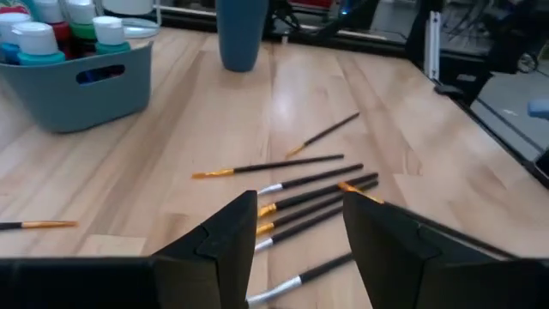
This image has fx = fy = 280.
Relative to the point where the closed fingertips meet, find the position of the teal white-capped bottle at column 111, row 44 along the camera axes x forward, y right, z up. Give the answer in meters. (0.180, -0.183, 0.138)
